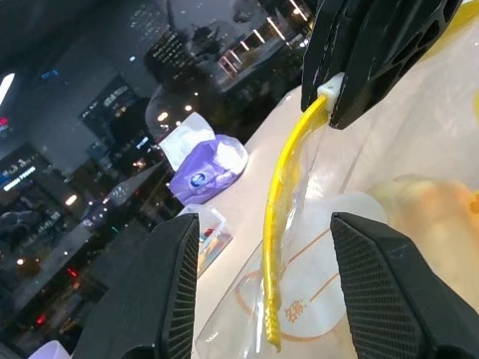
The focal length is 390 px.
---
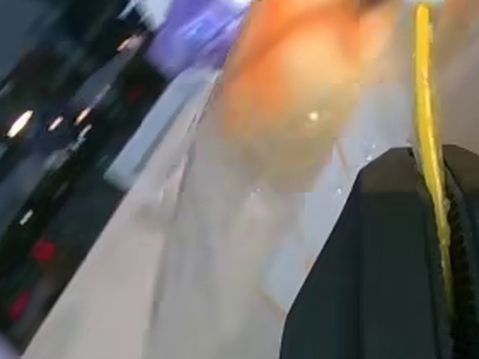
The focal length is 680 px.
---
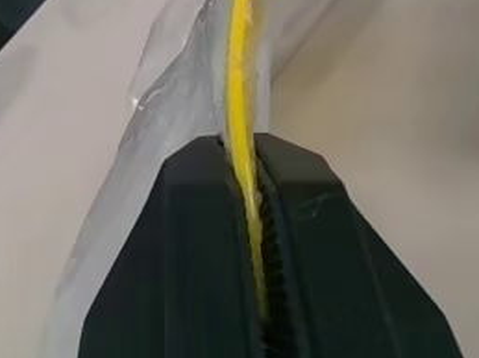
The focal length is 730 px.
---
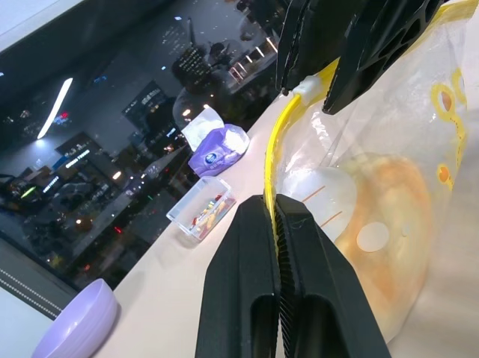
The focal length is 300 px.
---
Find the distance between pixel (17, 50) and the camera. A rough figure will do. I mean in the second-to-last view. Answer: 59cm.
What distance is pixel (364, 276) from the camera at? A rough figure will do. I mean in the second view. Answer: 7cm.
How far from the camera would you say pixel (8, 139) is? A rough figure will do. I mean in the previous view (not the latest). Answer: 45cm.
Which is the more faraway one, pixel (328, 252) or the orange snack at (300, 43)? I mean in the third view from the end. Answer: The orange snack at (300, 43).
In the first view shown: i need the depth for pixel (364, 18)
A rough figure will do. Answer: 11cm.
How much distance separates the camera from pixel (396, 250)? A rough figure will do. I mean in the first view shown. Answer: 8cm.
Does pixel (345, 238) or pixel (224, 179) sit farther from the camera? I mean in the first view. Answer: Pixel (224, 179).
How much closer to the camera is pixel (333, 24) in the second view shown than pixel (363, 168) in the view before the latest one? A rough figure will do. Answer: 9cm.
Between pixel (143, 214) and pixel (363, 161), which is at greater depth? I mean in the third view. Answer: Pixel (363, 161).
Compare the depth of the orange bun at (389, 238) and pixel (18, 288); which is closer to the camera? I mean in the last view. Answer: The orange bun at (389, 238).
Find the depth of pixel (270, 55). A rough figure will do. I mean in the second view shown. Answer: 15cm.
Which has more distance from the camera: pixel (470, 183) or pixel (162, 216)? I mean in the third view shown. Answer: Pixel (470, 183).
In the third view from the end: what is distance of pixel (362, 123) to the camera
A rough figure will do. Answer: 12cm.
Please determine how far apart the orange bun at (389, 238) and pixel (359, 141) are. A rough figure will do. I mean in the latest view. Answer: 5cm.
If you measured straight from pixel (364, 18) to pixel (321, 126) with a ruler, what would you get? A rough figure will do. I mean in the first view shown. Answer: 3cm.
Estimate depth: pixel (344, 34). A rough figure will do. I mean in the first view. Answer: 12cm.
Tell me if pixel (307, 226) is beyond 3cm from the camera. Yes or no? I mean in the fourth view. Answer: Yes.
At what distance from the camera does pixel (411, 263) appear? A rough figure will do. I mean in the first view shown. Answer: 7cm.
